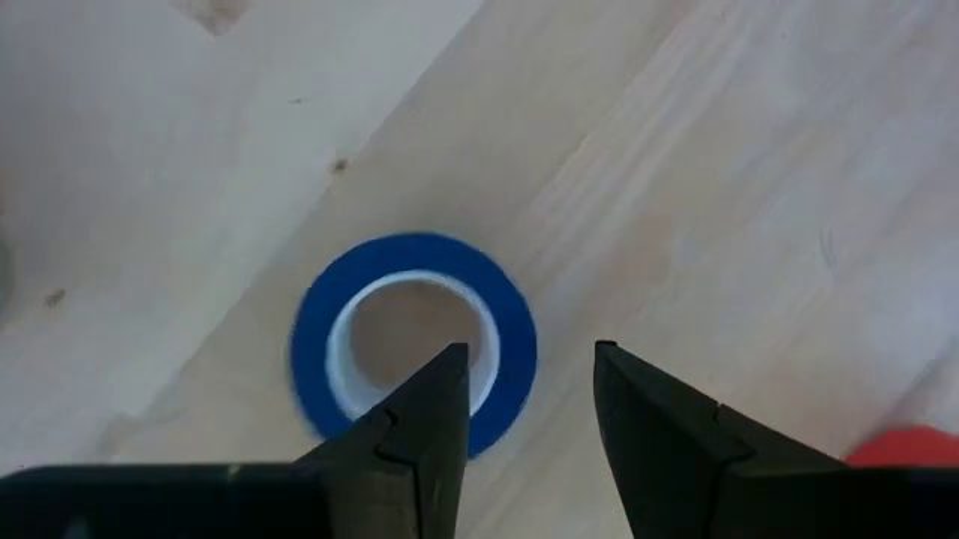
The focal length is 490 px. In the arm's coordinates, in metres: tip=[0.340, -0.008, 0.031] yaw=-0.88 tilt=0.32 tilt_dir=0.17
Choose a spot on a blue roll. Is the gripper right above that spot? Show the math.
Blue roll: at (427, 256)
Spot straight below the gripper: (517, 348)
Error right in the image ≈ -0.021 m
Error up in the image ≈ 0.023 m
Image right, in the arm's axes = (cos(yaw), sin(yaw)) = (cos(-0.88), sin(-0.88)) = (0.637, -0.771)
Image up, in the arm's axes = (-sin(yaw), cos(yaw)) = (0.771, 0.637)
Move = error right × image right + error up × image up = -0.021 × (0.637, -0.771) + 0.023 × (0.771, 0.637) = (0.004, 0.031) m
New position = tip + move = (0.340, -0.008) + (0.004, 0.031) = (0.344, 0.023) m
Distance to move = √(0.004² + 0.031²) = 0.031 m
Lined up (within 0.02 m)? 0.031 ≥ 0.02, so no
